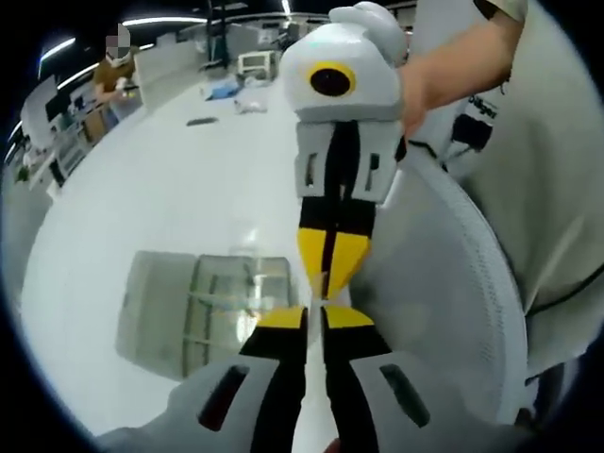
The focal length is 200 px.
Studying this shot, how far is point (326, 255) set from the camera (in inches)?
5.06

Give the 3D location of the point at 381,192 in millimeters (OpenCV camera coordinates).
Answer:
(43, -17, 117)

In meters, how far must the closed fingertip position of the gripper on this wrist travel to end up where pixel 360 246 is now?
0.048

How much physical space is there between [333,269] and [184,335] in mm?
182

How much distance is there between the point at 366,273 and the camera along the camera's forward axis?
27.3cm

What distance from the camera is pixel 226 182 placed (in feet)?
1.228

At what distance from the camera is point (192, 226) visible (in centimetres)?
30.2

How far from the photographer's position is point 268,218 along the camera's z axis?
0.328 m

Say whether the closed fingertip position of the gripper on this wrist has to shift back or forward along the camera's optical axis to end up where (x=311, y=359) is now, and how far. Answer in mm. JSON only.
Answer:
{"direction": "forward", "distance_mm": 74}

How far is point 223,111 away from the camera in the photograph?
625mm

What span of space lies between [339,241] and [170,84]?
53.54 inches

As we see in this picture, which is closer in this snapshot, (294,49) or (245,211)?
(294,49)

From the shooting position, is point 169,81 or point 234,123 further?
point 169,81

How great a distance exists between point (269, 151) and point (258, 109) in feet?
0.957

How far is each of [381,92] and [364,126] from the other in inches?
1.31

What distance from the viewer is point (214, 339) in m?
0.198

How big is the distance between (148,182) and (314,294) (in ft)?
1.588

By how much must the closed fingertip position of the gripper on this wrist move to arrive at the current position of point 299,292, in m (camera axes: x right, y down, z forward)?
(-0.013, 0.045, 0.130)

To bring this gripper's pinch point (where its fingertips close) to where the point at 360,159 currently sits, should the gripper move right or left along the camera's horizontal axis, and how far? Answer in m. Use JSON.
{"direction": "right", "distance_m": 0.035}

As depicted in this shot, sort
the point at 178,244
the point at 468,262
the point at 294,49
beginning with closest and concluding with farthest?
the point at 294,49 < the point at 468,262 < the point at 178,244

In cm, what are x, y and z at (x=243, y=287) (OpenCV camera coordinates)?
(-9.1, 9.0, 24.8)

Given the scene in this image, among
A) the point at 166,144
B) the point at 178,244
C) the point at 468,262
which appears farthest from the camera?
the point at 166,144

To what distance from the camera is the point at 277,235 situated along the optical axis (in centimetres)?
30.7

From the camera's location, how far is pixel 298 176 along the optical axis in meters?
0.141

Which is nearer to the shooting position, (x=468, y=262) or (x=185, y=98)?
(x=468, y=262)

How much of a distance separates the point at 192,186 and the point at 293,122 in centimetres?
37.3

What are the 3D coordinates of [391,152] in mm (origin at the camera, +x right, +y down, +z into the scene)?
(52, -44, 117)
